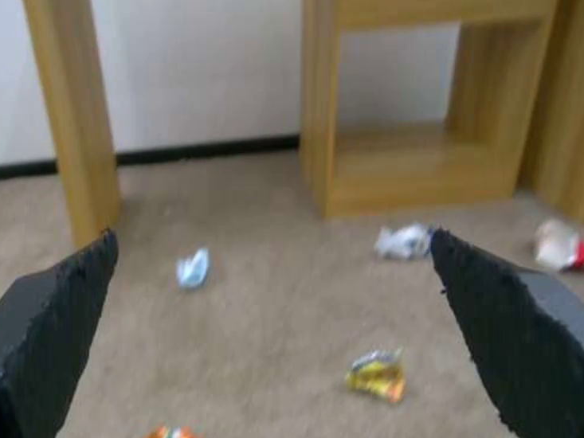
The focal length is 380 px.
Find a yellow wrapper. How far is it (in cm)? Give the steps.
Position in the image: (376, 373)
Edges: (346, 379), (404, 375)
Apparent span = sqrt((404 - 346)^2 + (379 - 375)^2) = 58 px
Real span ≈ 9.9 cm
Distance from the camera = focal length * real span / apparent span = 380 * 9.9 / 58 = 64.9 cm
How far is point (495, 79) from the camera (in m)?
1.15
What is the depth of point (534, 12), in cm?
95.8
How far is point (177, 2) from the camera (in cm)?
133.8
